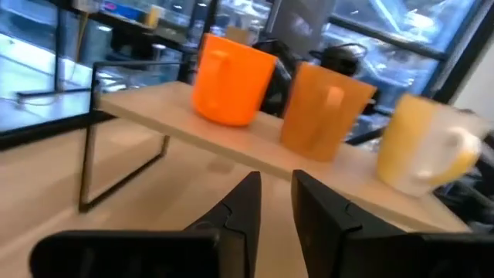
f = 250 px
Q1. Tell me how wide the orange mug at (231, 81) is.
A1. 80 mm

